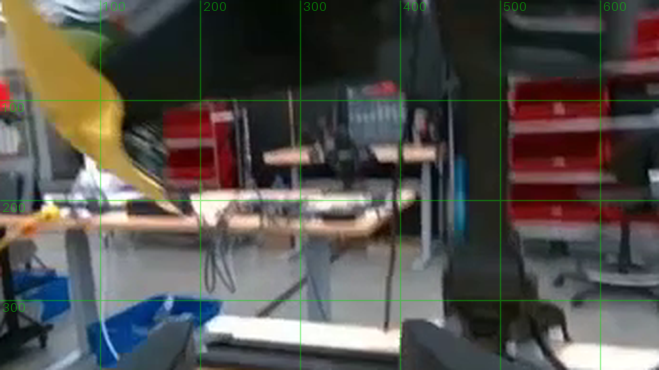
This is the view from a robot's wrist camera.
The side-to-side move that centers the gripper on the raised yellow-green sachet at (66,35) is 4.8 centimeters left.
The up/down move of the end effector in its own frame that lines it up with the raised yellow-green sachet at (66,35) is 5.2 centimeters up.
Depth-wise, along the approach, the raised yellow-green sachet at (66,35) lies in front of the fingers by 4.2 centimeters.
